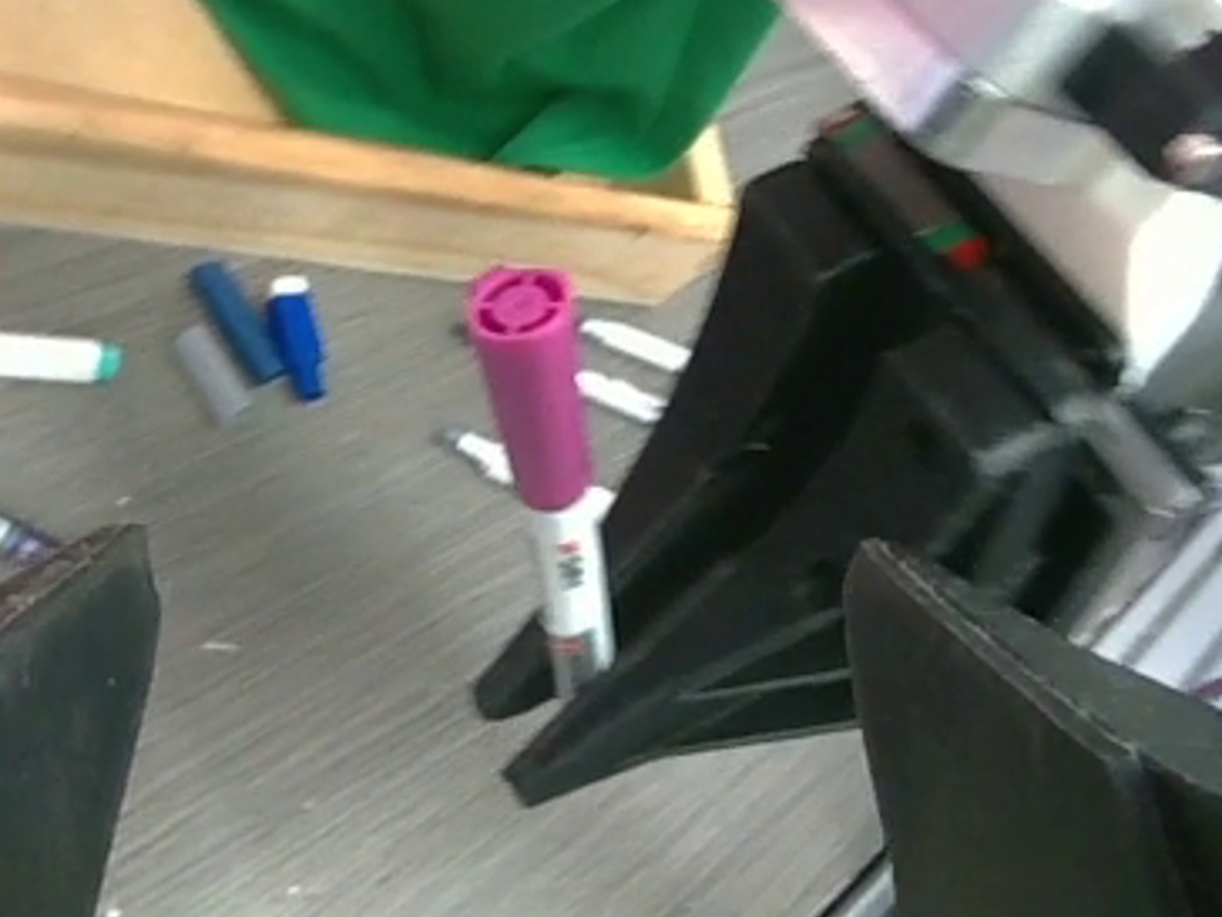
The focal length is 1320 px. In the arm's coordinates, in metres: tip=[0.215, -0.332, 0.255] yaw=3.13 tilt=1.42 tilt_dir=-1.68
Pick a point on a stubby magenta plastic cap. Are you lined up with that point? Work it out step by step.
Stubby magenta plastic cap: at (522, 314)
Where the gripper would land if it went straight down: (17, 878)
Offset right in the image ~ -0.006 m, ignoring height (the point only appears right of the landing spot because of the viewpoint)
Offset up in the image ~ 0.022 m
Image right, in the arm's axes = (cos(yaw), sin(yaw)) = (cos(3.13), sin(3.13)) = (-1.000, 0.012)
Image up, in the arm's axes = (-sin(yaw), cos(yaw)) = (-0.012, -1.000)
Move = offset right * image right + offset up * image up = -0.006 * (-1.000, 0.012) + 0.022 * (-0.012, -1.000) = (0.006, -0.022) m
New position = tip + move = (0.215, -0.332) + (0.006, -0.022) = (0.221, -0.354) m
Distance to move = sqrt(0.006**2 + (-0.022)**2) = 0.023 m
Lined up (within 0.02 m)? 0.023 >= 0.02, so no
